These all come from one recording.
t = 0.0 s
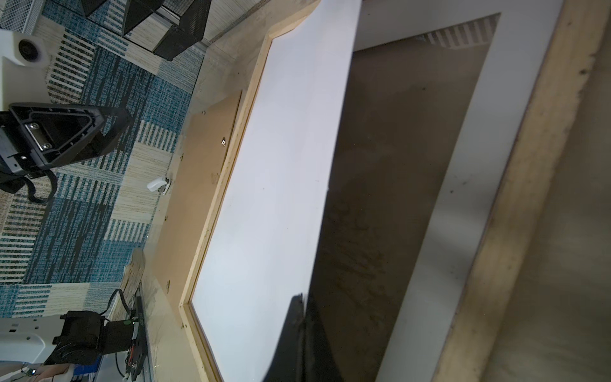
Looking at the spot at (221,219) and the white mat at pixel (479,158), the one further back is the spot at (221,219).
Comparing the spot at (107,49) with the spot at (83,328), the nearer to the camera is the spot at (83,328).
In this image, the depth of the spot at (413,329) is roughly 0.130 m.
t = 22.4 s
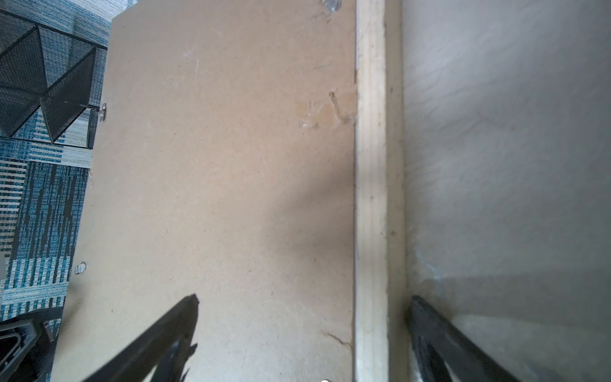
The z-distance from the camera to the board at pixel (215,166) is 0.159 m.
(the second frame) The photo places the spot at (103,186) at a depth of 0.234 m.
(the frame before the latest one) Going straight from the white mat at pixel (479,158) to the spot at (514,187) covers 0.022 m.
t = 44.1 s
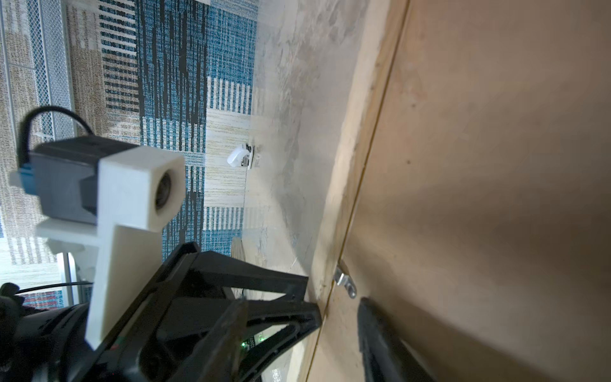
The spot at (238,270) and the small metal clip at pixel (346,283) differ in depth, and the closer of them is the small metal clip at pixel (346,283).
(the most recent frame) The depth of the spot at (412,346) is 0.081 m.
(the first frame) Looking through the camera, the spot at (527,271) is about 0.102 m away.
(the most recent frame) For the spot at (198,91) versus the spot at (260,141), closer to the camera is the spot at (260,141).
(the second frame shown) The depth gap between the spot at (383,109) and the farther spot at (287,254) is 0.023 m.
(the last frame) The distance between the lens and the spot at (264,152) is 0.357 m.
